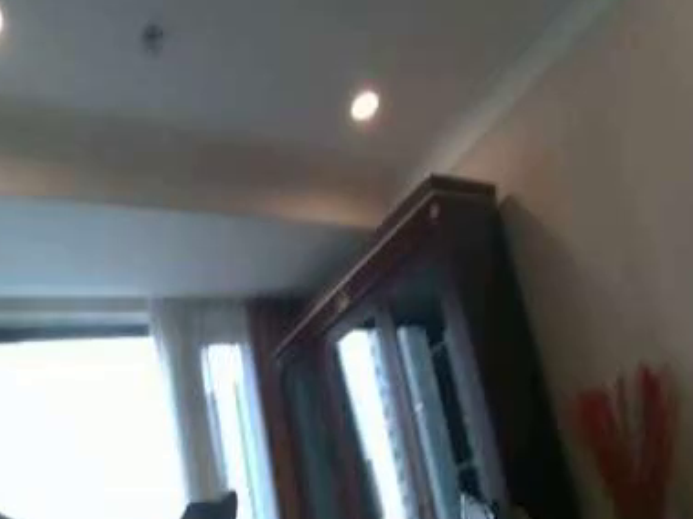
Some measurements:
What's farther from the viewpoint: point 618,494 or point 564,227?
point 564,227

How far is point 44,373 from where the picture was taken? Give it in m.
2.84

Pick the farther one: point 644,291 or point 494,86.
point 494,86

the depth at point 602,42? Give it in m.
2.46

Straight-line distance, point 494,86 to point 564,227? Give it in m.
0.59

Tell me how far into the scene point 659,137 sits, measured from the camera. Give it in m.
2.26

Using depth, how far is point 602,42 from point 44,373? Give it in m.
2.75

